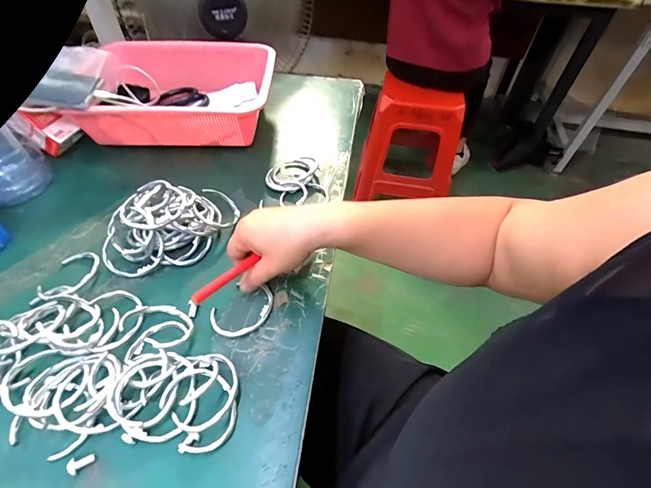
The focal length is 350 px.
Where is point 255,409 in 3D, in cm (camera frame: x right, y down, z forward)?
(-6.1, 14.5, 30.4)

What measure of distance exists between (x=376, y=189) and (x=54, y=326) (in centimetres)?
119.9

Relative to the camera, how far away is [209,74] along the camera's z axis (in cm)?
61.5

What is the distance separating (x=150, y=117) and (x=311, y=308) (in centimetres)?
35.9

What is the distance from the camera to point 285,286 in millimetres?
383

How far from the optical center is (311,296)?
0.38 m

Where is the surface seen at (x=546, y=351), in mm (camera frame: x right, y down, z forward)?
(110, 53, 173)

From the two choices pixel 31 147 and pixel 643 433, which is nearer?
pixel 643 433

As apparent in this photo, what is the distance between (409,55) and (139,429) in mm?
1188

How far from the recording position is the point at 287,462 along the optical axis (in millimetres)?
280

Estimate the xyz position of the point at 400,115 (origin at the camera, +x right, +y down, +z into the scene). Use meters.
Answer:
(0.258, -0.443, 1.198)

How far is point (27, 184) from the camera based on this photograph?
1.538 feet

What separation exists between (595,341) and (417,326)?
106.1 centimetres

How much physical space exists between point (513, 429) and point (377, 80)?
2.28 metres

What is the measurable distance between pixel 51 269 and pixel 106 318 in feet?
0.36

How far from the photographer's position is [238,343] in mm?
342

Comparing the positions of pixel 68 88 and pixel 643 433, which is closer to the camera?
pixel 643 433

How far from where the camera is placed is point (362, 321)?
3.941 feet

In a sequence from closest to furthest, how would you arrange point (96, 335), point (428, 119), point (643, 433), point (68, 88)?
point (643, 433)
point (96, 335)
point (68, 88)
point (428, 119)

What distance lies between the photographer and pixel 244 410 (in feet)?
1.00

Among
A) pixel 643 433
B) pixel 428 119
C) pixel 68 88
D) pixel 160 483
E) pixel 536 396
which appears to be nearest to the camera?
pixel 643 433

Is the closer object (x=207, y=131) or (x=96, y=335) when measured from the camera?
(x=96, y=335)

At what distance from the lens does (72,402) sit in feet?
0.96
